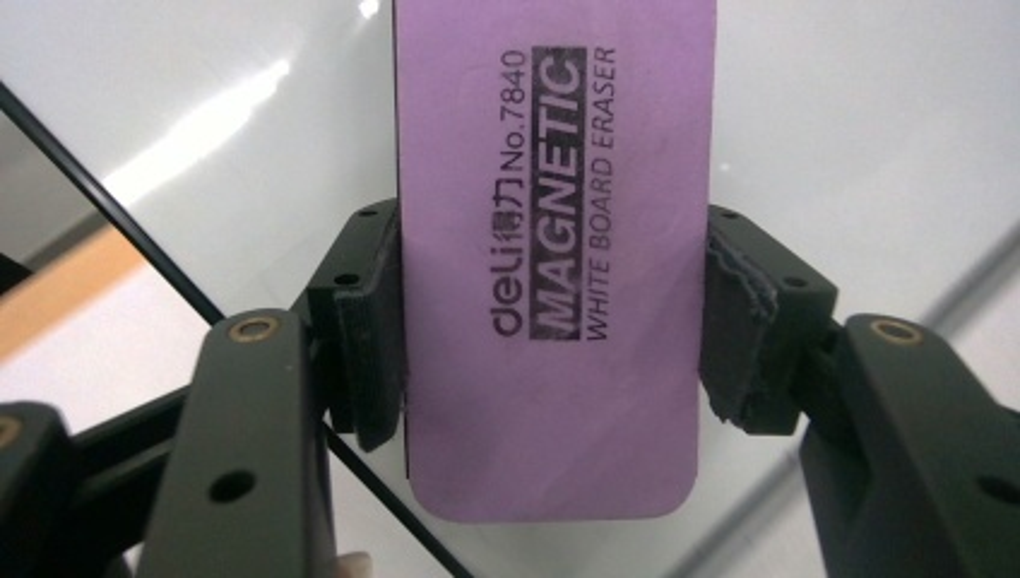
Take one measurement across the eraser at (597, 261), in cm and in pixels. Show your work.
True size ≈ 5.7 cm
Edges: (405, 261), (703, 261)
Size in pixels = 703 - 405 = 298 px
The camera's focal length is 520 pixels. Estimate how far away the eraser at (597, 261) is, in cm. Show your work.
Depth = focal length * true size / size in pixels = 520 * 5.7 / 298 = 9.9 cm
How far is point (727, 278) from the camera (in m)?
0.09
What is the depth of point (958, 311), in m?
0.18
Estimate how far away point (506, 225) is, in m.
0.10
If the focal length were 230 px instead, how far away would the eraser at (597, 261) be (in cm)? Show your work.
Depth = focal length * true size / size in pixels = 230 * 5.7 / 298 = 4.4 cm
